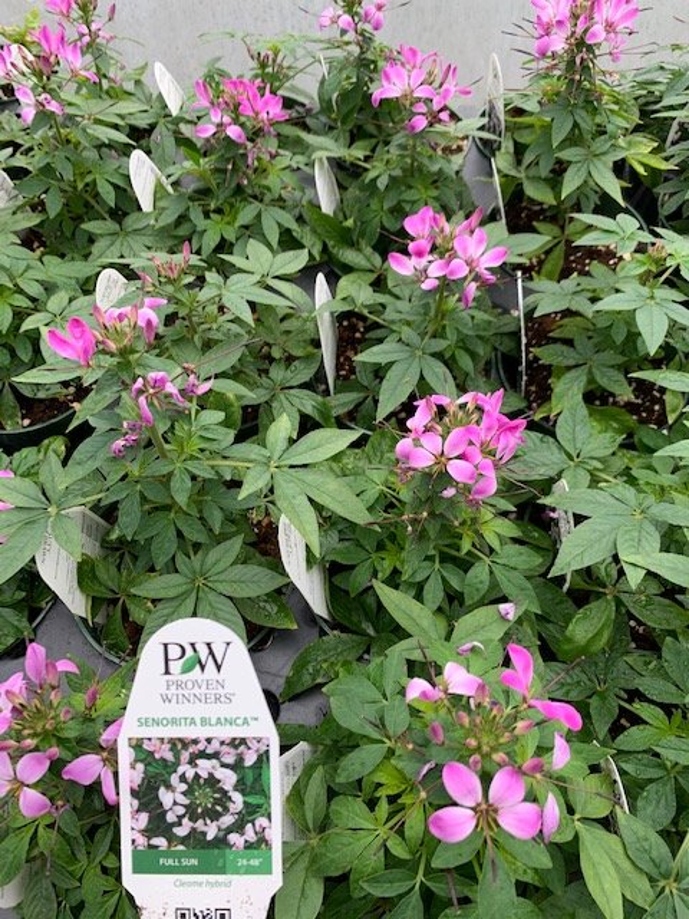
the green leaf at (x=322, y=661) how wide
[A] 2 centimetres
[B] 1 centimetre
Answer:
A
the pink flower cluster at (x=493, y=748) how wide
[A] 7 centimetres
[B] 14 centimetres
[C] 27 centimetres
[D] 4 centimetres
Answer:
A
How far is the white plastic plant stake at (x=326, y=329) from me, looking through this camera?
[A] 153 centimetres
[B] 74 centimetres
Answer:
B
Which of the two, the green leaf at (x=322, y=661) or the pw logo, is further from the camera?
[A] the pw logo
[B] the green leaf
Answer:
B
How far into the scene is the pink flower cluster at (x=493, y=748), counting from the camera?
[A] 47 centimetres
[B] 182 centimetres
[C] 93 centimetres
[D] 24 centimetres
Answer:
A
